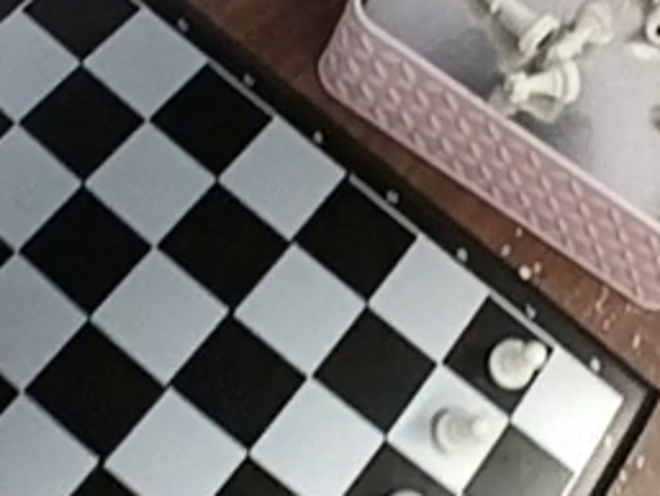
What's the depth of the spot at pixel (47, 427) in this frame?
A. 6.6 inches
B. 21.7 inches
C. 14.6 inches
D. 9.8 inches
D
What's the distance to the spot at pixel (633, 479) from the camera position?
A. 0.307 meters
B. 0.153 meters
A
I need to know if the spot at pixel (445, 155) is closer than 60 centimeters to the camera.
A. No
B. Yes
B
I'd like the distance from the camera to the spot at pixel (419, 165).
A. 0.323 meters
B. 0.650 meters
A
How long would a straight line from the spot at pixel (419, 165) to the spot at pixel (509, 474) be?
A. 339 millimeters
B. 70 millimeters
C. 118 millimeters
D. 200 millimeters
C
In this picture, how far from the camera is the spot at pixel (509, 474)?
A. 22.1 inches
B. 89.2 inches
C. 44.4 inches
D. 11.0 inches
D
